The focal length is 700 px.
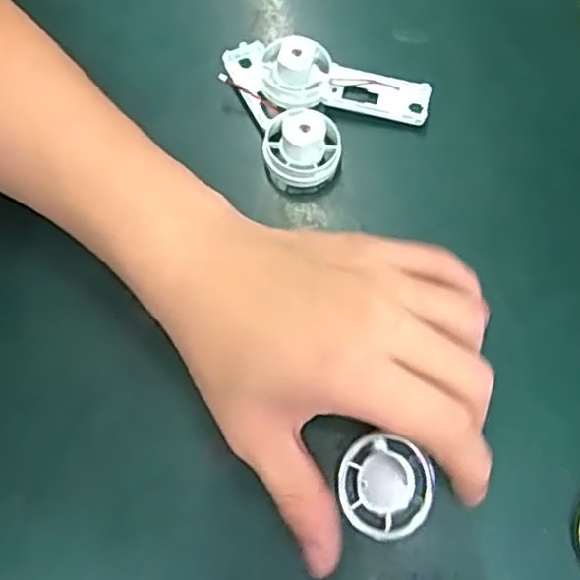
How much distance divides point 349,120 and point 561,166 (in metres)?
0.117

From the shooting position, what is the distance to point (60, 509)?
323 mm

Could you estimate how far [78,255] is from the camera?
0.342m

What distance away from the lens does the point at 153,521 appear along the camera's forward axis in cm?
31.9

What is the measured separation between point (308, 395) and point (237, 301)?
0.045m

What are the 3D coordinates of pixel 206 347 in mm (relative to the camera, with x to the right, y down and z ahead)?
(-32, 20, 295)

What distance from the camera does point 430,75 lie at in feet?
1.218

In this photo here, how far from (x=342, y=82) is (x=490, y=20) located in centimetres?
10.2

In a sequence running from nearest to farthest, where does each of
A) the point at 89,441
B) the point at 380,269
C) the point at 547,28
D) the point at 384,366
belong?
1. the point at 384,366
2. the point at 380,269
3. the point at 89,441
4. the point at 547,28

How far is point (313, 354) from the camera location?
0.270m

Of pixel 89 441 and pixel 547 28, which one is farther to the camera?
pixel 547 28

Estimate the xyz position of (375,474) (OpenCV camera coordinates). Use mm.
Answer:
(36, 72, 307)

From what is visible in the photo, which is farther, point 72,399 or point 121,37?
point 121,37

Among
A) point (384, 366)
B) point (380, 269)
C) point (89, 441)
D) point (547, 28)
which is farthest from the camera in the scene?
point (547, 28)

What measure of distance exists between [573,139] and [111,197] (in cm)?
24.1

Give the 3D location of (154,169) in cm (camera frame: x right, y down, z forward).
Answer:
(-5.9, -5.4, 31.0)

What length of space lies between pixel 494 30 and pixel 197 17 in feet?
0.576

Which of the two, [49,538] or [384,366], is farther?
[49,538]

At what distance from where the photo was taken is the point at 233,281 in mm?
287

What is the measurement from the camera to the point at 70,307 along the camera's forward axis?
341 mm

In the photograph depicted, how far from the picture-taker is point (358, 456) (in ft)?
1.010

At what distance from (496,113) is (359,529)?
0.216 meters

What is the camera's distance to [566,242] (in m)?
0.346
